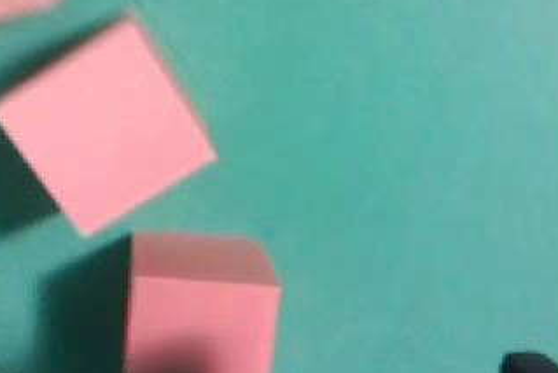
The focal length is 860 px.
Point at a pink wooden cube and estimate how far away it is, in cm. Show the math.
Pixel: (205, 295)
Endpoints: (129, 322), (275, 334)
Span in the image = √((275 - 129)² + (334 - 322)²) = 146 px
Physical span ≈ 3.1 cm
Distance from the camera = focal length × physical span / span in the image = 860 × 3.1 / 146 = 18.3 cm
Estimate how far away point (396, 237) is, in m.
0.214
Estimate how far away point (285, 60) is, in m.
0.200
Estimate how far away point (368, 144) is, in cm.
20.7
